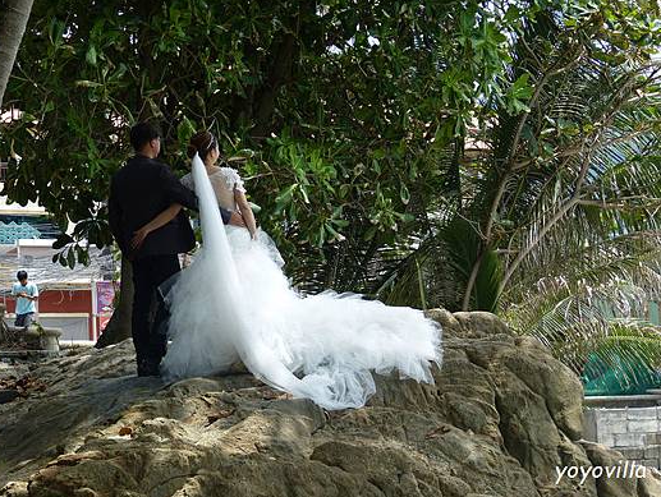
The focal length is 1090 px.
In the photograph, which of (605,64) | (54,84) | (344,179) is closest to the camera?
(54,84)

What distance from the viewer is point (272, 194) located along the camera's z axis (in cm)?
1001

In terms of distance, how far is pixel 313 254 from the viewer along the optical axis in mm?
12922

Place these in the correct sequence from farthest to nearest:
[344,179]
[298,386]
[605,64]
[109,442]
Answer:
1. [605,64]
2. [344,179]
3. [298,386]
4. [109,442]

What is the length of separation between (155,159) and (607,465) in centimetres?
346

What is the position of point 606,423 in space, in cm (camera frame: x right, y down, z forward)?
(316, 201, 1247)

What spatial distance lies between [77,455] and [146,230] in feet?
7.02

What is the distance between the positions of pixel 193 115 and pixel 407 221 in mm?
2612

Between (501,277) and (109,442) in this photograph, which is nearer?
(109,442)

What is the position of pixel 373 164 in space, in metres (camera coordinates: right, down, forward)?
(0.43, -0.83, 10.78)

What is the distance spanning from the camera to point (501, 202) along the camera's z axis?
44.6 ft

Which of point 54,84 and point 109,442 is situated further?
point 54,84

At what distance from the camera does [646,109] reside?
43.5 feet

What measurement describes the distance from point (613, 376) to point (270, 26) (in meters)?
10.5

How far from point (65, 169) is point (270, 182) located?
2.08 m

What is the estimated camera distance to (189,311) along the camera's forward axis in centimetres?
688

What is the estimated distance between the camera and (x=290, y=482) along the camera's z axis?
16.7ft

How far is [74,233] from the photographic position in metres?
11.4

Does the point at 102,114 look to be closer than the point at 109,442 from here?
No

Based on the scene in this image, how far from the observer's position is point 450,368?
656cm

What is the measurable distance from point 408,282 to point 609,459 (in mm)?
6994

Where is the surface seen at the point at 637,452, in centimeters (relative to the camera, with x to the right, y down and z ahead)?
(353, 236, 1253)

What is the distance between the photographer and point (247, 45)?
10995 millimetres
